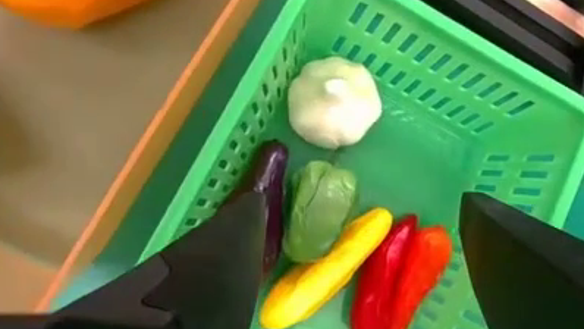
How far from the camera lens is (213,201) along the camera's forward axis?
0.556ft

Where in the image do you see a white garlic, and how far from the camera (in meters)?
(335, 103), 0.176 meters

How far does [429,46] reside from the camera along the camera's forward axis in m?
0.166

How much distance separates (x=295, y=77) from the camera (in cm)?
19.7

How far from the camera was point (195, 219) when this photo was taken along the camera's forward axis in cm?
16.0

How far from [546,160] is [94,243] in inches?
6.12

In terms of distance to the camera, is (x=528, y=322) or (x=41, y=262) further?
(x=41, y=262)

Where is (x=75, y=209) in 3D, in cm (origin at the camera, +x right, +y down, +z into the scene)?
(-8.3, 1.7, 19.1)

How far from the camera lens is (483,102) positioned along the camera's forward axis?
0.178 metres

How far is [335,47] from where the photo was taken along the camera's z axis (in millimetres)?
193

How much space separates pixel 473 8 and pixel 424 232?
0.098m

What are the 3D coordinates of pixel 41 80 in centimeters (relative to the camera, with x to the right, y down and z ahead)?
(-9.8, -3.3, 19.3)

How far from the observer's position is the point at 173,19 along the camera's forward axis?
0.651 feet

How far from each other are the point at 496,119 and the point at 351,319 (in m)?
0.098

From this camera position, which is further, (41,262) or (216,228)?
(41,262)

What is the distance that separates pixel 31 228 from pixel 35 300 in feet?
0.087

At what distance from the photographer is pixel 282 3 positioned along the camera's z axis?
0.204 metres

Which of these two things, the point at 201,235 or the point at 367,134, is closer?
the point at 201,235
